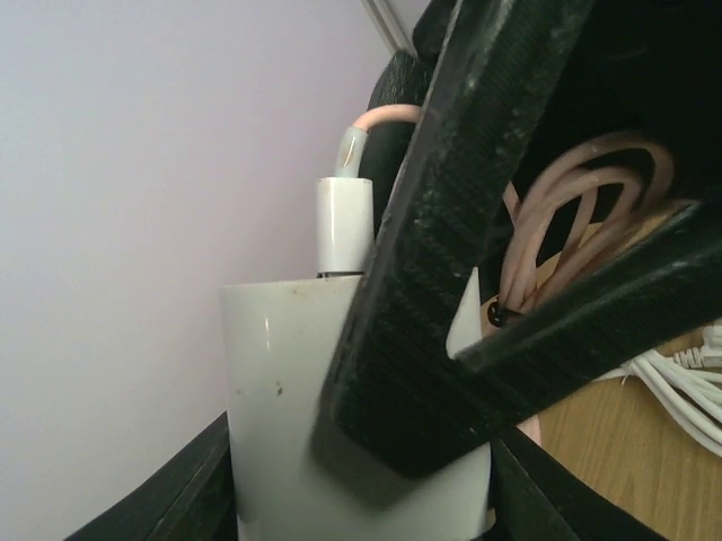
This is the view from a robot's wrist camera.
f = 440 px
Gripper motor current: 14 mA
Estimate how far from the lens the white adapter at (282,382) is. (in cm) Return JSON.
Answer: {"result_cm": 6.7}
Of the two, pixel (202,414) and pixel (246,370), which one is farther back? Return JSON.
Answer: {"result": "pixel (202,414)"}
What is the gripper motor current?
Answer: 14 mA
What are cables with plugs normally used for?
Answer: Carrying power or data
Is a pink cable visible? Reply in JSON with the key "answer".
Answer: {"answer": "yes"}
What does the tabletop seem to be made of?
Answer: It seems to be made of wood or a wood-look material.
